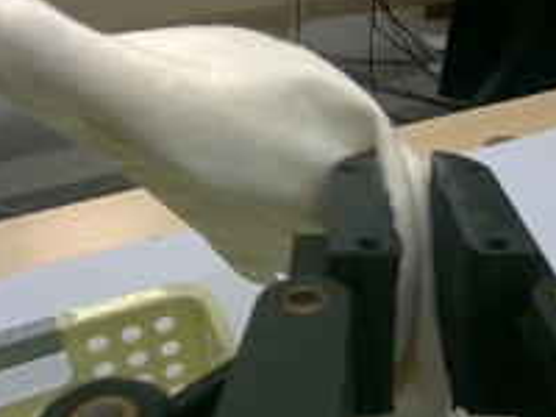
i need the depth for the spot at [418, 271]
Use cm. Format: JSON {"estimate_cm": 10.2}
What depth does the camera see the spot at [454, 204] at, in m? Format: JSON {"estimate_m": 0.088}
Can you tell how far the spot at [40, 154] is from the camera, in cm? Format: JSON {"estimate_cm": 187.8}
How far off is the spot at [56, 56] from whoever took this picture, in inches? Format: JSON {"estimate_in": 3.8}
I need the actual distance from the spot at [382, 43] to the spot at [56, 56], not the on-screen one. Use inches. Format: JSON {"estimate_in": 94.8}
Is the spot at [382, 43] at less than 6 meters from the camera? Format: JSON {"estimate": true}
